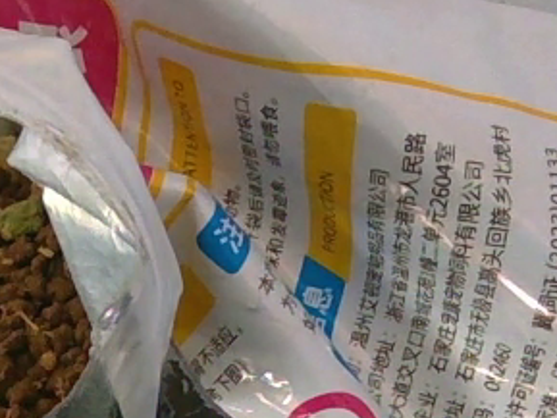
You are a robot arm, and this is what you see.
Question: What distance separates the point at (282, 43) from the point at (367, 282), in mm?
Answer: Approximately 45 mm.

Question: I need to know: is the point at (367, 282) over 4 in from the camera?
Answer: Yes.

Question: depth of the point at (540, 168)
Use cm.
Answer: Approximately 15.5 cm.

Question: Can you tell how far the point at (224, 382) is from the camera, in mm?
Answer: Approximately 150 mm.

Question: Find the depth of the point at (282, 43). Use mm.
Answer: Approximately 147 mm.

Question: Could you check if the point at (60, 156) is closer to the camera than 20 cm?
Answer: Yes.

